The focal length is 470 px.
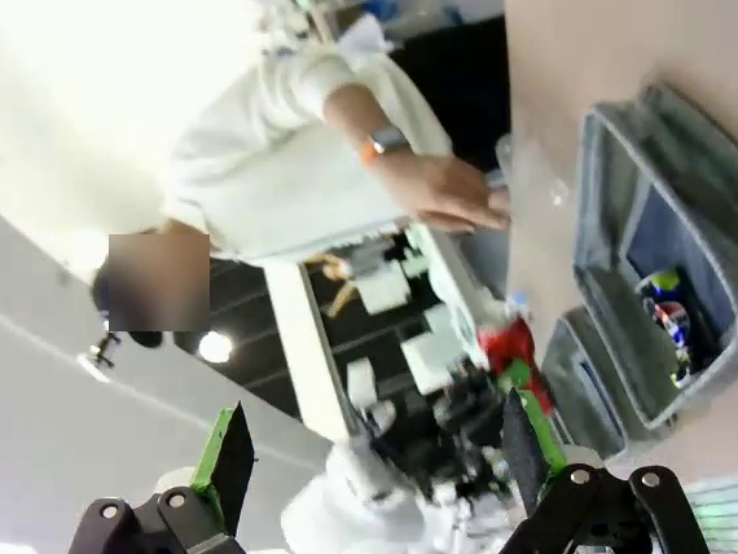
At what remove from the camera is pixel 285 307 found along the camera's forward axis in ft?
22.321

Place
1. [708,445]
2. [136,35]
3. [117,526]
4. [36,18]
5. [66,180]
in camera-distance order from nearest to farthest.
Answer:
[117,526], [708,445], [36,18], [136,35], [66,180]

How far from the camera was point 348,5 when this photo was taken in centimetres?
316.7

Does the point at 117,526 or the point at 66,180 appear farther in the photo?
the point at 66,180

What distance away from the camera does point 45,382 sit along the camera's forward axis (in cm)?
183.6

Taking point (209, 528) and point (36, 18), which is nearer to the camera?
point (209, 528)

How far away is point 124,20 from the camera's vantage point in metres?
2.764

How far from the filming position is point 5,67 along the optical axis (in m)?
2.521

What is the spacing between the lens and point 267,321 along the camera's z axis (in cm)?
668.3

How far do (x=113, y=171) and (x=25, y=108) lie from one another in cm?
106.9

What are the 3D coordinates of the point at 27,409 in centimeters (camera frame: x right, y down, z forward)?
(-150.5, 58.0, 165.2)

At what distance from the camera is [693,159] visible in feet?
1.023

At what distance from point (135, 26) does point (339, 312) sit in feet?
15.864

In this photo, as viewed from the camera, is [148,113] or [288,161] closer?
[288,161]

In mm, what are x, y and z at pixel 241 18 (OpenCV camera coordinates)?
(-967, -1992, 3185)

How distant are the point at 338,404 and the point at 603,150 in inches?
236.20

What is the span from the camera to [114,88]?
316.5 centimetres

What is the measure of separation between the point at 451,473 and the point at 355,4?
3516 mm

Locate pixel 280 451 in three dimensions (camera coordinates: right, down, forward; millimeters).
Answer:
(-767, 1512, 3883)

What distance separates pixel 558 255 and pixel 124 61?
353.9 cm

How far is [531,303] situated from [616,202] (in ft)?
2.069

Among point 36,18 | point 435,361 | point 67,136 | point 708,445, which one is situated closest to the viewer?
point 708,445

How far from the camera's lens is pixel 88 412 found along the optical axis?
200.7 centimetres
